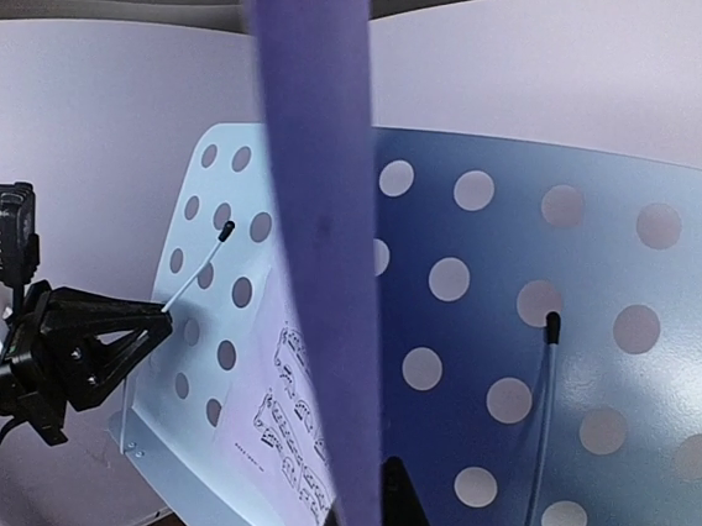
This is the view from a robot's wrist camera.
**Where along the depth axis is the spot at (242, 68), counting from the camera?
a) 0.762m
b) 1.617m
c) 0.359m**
a

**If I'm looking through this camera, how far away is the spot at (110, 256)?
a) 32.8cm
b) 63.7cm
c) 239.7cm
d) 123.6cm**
b

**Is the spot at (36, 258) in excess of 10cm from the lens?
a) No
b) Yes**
b

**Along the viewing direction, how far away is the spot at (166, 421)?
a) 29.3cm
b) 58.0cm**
a

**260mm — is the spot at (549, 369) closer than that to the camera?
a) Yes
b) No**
a

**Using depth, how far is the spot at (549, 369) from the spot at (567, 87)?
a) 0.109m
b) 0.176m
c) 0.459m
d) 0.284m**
c

